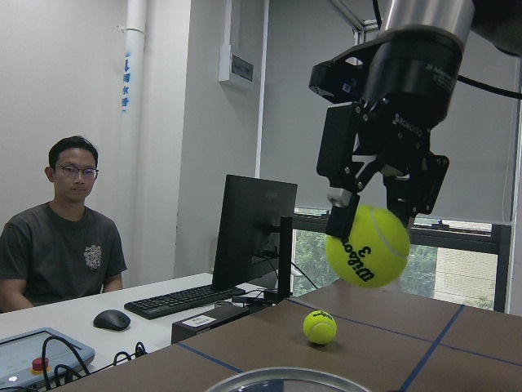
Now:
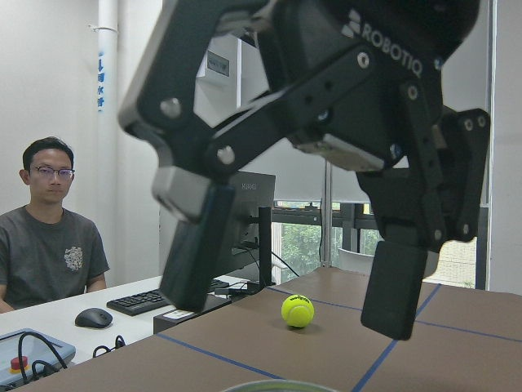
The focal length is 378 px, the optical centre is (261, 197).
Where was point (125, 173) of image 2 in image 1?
[145, 173]
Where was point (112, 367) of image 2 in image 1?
[134, 377]
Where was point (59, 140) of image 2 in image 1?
[84, 140]
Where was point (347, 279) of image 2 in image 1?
[367, 295]
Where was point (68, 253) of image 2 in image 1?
[87, 251]
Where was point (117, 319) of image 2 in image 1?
[135, 322]
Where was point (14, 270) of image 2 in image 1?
[34, 266]
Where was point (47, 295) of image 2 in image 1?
[66, 292]
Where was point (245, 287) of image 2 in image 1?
[261, 295]
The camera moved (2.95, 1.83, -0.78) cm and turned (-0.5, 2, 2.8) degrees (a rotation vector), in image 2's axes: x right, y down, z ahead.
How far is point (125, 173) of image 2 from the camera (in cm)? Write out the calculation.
Match in image 1: (145, 173)
Lens distortion: small
Corrected for the turn = (145, 173) rotated by (0.5, -2, -2.8) degrees = (129, 175)
Parallax in x = 129 - 125 = 4 px, too small to triangulate
Depth ≈ 236.5 cm
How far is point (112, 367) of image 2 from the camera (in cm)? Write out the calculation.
Match in image 1: (134, 377)
Lens distortion: small
Corrected for the turn = (134, 377) rotated by (0.5, -2, -2.8) degrees = (129, 381)
Parallax in x = 129 - 112 = 17 px
Pixels from centre = 129 - 261 = -132 px
Depth = (focal length * move right - pixels from centre * move ahead) / parallax = (378 * 2.95 - (-132) * (-0.78)) / 17 = (1115.1 - 102.96) / 17 = 1012.14 / 17 = 59.5 cm
